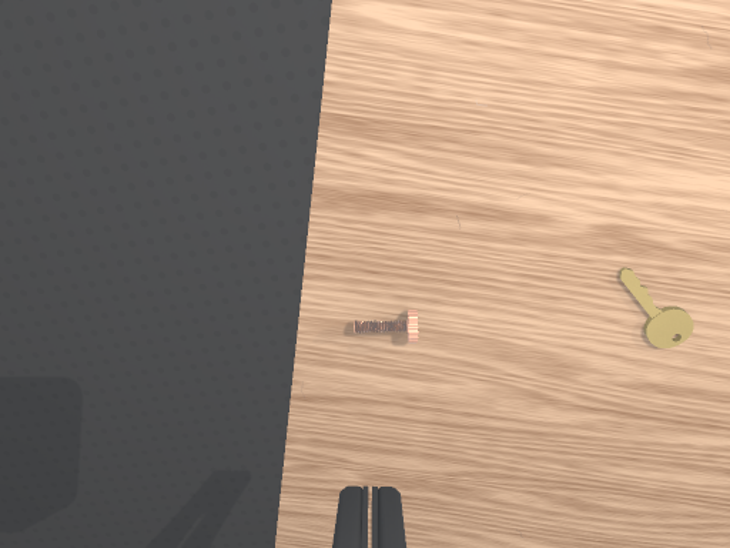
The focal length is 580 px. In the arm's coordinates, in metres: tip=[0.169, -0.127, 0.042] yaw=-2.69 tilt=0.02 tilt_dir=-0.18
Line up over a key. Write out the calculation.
Key: at (659, 317)
Where the gripper would land: (376, 288)
Gap right in the picture ≈ 0.122 m
Gap up in the picture ≈ -0.010 m
Picture right, in the arm's axes = (cos(yaw), sin(yaw)) = (cos(-2.69), sin(-2.69)) = (-0.900, -0.436)
Picture up, in the arm's axes = (-sin(yaw), cos(yaw)) = (0.436, -0.900)
Move = gap right × picture right + gap up × picture up = 0.122 × (-0.900, -0.436) + (-0.010) × (0.436, -0.900) = (-0.114, -0.044) m
New position = tip + move = (0.169, -0.127) + (-0.114, -0.044) = (0.055, -0.171) m
Length of the move = √((-0.114)² + (-0.044)²) = 0.122 m
Lined up to begin with (within 0.02 m)? 0.122 ≥ 0.02, so no
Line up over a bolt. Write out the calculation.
Bolt: at (392, 326)
Where the gripper would land: (376, 288)
Gap right in the picture ≈ 0.007 m
Gap up in the picture ≈ -0.013 m
Picture right, in the arm's axes = (cos(yaw), sin(yaw)) = (cos(-2.69), sin(-2.69)) = (-0.900, -0.436)
Picture up, in the arm's axes = (-sin(yaw), cos(yaw)) = (0.436, -0.900)
Move = gap right × picture right + gap up × picture up = 0.007 × (-0.900, -0.436) + (-0.013) × (0.436, -0.900) = (-0.012, 0.009) m
New position = tip + move = (0.169, -0.127) + (-0.012, 0.009) = (0.157, -0.118) m
Length of the move = √((-0.012)² + 0.009²) = 0.015 m
Lined up to begin with (within 0.02 m)? 0.015 < 0.02, so yes
